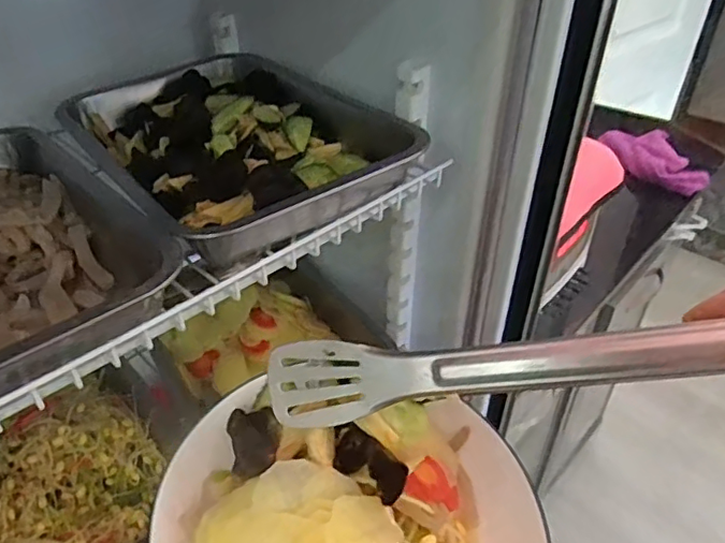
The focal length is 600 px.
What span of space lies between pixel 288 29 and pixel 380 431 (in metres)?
0.461

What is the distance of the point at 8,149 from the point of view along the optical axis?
50.0 cm

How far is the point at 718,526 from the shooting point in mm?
1590

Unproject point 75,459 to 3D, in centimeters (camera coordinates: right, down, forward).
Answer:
(-25.6, 16.8, 50.2)

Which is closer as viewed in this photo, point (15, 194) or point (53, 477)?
point (15, 194)

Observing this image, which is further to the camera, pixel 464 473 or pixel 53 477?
pixel 53 477

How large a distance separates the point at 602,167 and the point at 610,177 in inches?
0.65

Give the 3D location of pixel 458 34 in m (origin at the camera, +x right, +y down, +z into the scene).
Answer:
(0.069, -0.175, 0.464)

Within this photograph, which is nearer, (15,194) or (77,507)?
(15,194)

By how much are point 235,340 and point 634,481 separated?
1401 mm

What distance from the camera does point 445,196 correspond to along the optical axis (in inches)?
21.33

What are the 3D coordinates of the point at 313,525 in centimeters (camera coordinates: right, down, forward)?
(-2.4, 12.2, 28.0)

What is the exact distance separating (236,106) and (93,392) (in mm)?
312

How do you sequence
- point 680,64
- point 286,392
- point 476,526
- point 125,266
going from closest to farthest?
point 286,392 → point 476,526 → point 125,266 → point 680,64

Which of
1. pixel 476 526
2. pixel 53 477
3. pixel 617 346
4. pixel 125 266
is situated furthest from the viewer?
pixel 53 477

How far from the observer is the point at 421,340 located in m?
0.650

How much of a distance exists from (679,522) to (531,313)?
134.1 cm

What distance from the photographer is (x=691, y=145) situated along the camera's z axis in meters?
1.289

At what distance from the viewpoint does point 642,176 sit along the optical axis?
120.6cm

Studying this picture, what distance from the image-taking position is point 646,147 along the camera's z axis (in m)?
1.227

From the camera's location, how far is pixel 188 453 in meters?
0.336

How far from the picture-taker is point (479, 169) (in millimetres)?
510

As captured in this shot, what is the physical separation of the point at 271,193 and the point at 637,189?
1013 millimetres
